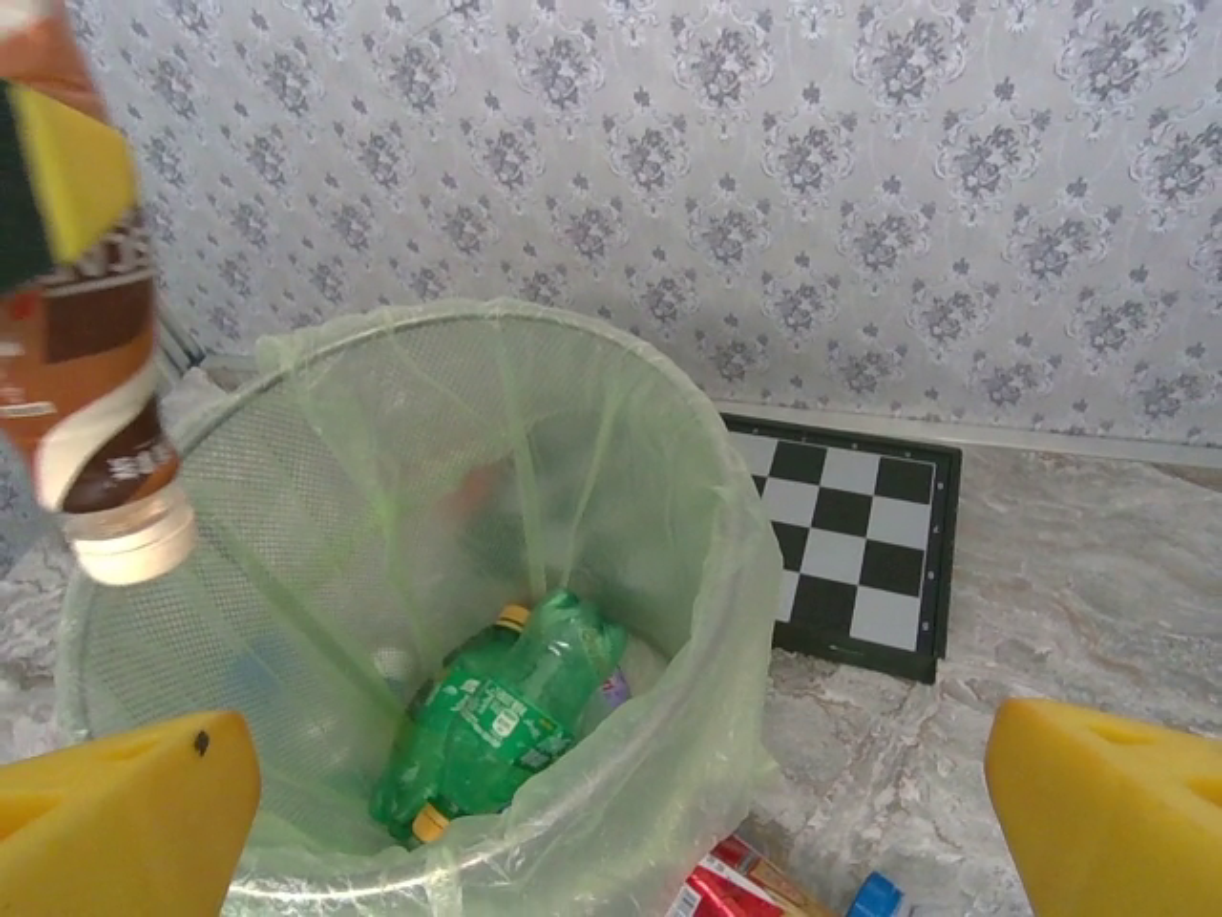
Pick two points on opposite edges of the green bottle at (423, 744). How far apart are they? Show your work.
True span ~ 14.0 cm
Edges: (382, 822), (487, 627)
Apparent span = sqrt((487 - 382)**2 + (822 - 627)**2) = 221 px
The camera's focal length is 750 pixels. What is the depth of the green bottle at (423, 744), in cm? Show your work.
Distance from the camera = focal length * true span / apparent span = 750 * 14.0 / 221 = 47.5 cm
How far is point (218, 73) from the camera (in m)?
0.598
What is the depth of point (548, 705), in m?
0.421
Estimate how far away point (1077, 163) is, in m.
0.476
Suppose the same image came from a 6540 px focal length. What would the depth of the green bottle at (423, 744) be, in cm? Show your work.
Distance from the camera = focal length * true span / apparent span = 6540 * 14.0 / 221 = 414.3 cm
